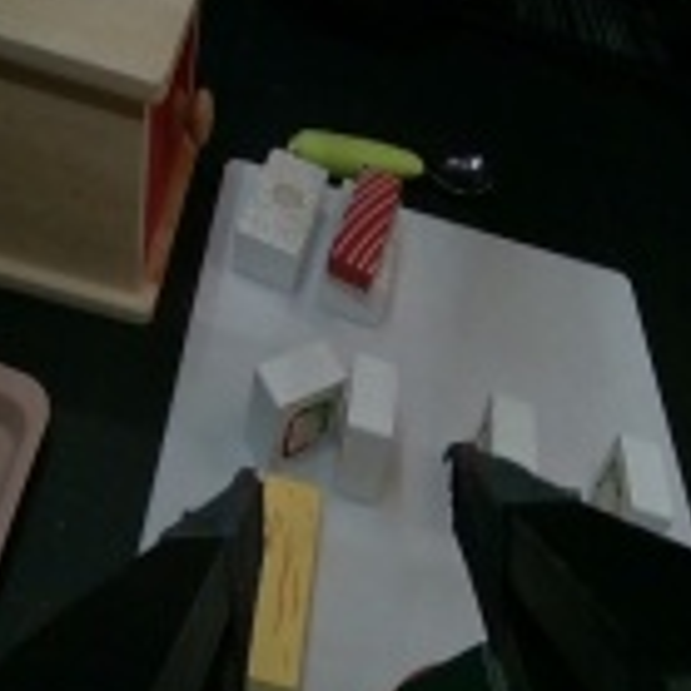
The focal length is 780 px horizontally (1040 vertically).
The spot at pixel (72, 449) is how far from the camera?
approximately 35.6 cm
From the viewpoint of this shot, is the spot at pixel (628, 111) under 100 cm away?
yes
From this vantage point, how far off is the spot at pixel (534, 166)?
approximately 58.5 cm
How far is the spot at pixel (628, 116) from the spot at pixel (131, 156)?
approximately 45.8 cm
